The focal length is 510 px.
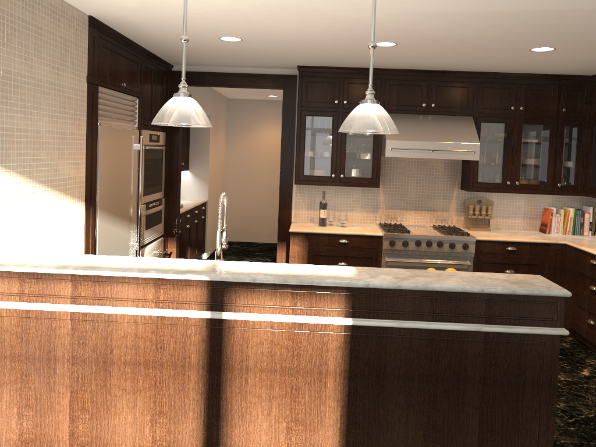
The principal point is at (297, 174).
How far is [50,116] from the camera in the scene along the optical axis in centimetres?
315

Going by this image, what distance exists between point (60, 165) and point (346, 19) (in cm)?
209

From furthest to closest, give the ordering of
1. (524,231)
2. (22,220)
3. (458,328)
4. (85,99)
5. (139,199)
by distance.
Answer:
1. (524,231)
2. (139,199)
3. (85,99)
4. (22,220)
5. (458,328)

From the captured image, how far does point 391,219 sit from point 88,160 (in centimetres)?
333

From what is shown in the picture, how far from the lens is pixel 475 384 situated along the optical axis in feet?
8.10

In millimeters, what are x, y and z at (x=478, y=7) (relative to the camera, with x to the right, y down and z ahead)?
(1073, -995, 3050)

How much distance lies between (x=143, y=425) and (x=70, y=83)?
2.15 m

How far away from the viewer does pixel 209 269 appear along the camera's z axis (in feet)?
8.40

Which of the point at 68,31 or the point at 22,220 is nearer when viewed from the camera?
the point at 22,220

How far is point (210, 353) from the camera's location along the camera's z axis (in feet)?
8.21

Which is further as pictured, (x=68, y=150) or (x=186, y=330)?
(x=68, y=150)

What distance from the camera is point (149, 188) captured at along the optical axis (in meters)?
5.08

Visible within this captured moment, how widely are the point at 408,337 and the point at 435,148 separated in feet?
9.72

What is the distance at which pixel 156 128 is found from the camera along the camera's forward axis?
17.2 ft

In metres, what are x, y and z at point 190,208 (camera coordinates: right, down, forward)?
(-1.40, 0.43, 6.70)

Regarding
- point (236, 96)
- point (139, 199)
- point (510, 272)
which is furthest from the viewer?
point (236, 96)

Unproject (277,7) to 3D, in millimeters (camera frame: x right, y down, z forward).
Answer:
(-126, -1050, 3229)

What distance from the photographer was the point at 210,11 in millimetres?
3391

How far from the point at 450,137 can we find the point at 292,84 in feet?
5.91

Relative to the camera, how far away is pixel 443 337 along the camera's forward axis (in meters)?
2.45

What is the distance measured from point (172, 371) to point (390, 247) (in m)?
3.02

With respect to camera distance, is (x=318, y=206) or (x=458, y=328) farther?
(x=318, y=206)

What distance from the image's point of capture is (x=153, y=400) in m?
2.52
